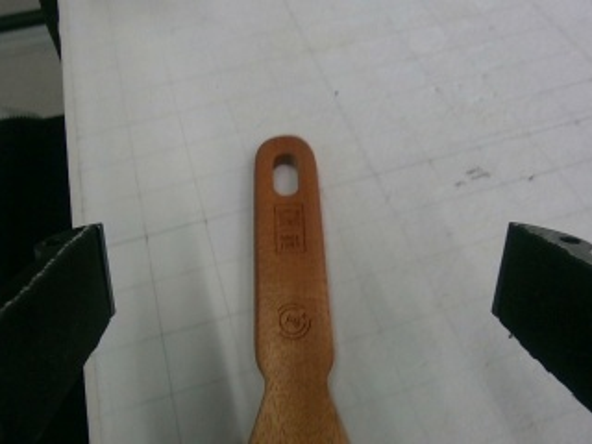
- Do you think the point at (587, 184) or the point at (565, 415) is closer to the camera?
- the point at (565, 415)
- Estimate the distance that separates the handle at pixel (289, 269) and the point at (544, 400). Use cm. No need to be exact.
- 9cm
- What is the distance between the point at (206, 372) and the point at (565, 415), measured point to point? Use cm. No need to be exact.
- 11cm
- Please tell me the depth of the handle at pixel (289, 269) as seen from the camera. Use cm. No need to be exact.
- 14cm
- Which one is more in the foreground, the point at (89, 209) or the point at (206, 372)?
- the point at (206, 372)
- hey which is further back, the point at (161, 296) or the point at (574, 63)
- the point at (574, 63)
